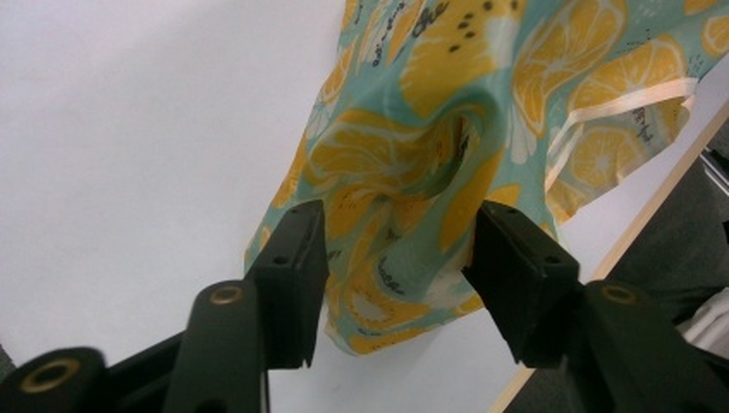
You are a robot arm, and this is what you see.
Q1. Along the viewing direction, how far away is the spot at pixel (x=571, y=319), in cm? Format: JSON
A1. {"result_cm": 7.1}

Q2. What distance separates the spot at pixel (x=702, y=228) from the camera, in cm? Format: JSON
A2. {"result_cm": 46.0}

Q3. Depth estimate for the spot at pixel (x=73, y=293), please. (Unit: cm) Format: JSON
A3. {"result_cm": 25.7}

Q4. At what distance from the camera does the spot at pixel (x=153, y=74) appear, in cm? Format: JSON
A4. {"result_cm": 29.4}

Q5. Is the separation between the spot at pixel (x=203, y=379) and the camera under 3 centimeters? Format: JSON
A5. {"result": false}

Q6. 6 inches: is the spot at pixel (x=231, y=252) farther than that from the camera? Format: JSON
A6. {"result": true}

